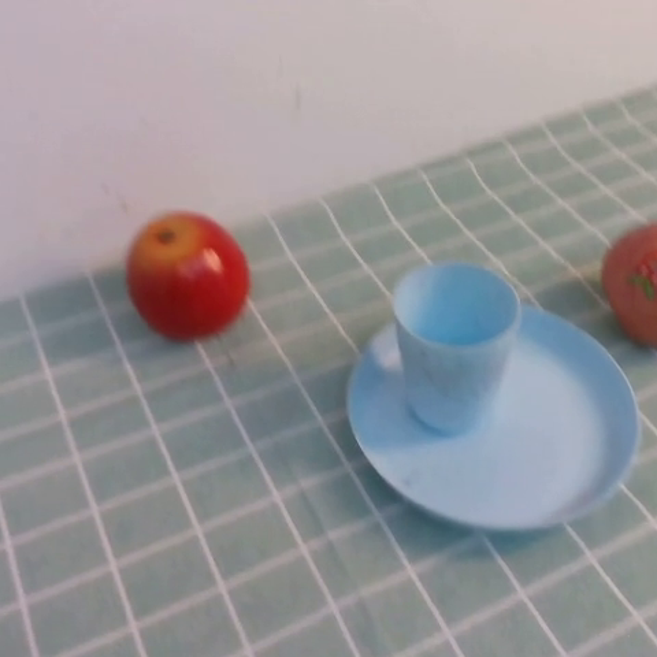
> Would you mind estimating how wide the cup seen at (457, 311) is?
Roughly 6.7 centimeters
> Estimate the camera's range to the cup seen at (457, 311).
Roughly 52.8 centimeters
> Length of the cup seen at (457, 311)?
Roughly 10.3 centimeters
